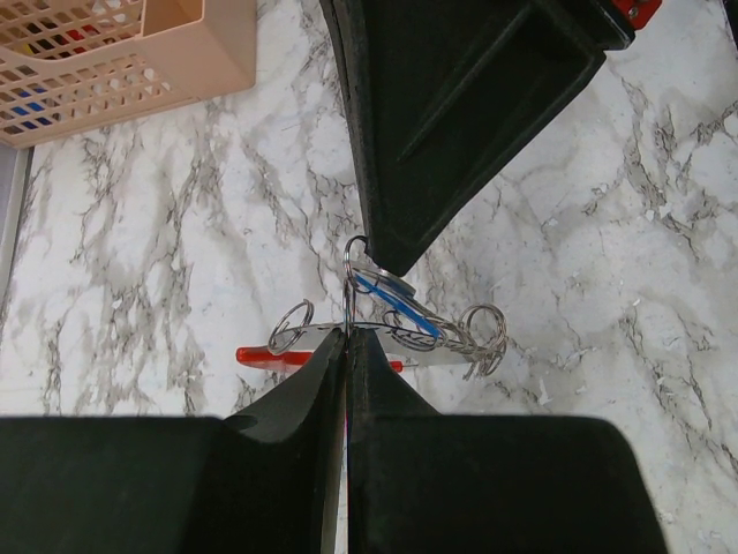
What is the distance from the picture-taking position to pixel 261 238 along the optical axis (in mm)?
413

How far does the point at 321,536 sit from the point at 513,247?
308mm

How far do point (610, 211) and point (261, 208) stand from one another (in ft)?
0.97

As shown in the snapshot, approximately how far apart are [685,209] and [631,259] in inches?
2.09

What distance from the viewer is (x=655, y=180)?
0.34 meters

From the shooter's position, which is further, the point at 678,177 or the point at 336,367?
the point at 678,177

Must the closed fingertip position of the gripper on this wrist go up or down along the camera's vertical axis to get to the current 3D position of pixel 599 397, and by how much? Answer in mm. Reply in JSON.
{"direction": "down", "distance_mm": 61}

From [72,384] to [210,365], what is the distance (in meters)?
0.15

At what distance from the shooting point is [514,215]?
35.7 cm

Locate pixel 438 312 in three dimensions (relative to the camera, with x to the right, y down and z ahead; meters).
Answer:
(0.051, 0.023, 0.353)

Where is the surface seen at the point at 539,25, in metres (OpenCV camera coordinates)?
(0.039, -0.061, 0.106)

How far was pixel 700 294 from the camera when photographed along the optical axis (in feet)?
1.01

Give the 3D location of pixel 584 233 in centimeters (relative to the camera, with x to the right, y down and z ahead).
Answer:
(15.9, -3.7, 33.9)

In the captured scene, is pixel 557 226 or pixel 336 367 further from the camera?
pixel 557 226

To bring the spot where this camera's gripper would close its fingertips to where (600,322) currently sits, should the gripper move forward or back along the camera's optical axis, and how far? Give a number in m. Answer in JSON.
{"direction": "forward", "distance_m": 0.172}

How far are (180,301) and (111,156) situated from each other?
201mm

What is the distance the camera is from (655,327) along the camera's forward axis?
1.022 feet

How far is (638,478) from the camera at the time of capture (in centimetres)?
3.2

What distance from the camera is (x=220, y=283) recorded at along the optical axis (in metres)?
0.41

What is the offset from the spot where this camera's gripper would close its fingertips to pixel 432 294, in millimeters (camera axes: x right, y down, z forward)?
(54, -9, 209)

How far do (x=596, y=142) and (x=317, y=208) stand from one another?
0.24 meters

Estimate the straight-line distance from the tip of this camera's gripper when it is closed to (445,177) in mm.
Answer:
60

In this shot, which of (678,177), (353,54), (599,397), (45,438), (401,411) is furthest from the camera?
(678,177)

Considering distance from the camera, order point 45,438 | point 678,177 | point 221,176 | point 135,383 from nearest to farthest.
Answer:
point 45,438, point 678,177, point 135,383, point 221,176

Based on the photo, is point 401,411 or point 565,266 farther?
point 565,266

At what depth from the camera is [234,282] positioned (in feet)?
1.34

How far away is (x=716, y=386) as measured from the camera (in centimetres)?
29.4
